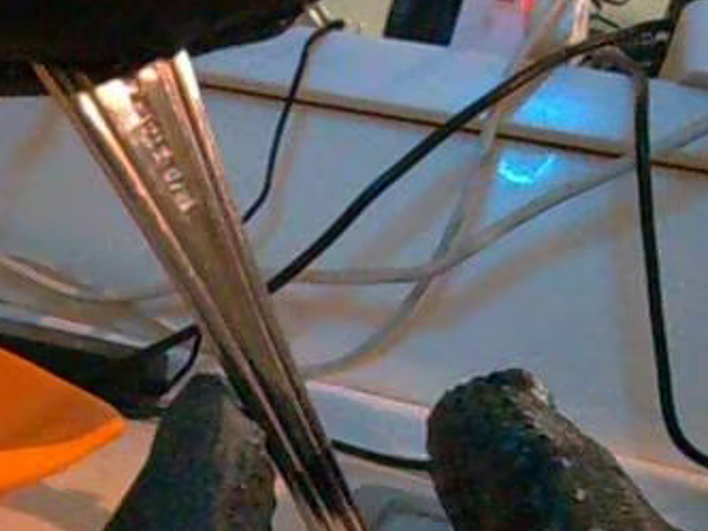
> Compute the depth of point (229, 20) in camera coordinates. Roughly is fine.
9 cm.
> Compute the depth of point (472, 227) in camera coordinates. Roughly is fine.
48 cm.
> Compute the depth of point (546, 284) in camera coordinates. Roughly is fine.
48 cm.
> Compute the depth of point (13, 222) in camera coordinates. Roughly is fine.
55 cm.
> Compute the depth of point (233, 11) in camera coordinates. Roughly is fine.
8 cm.
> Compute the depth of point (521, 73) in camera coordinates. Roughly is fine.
45 cm.
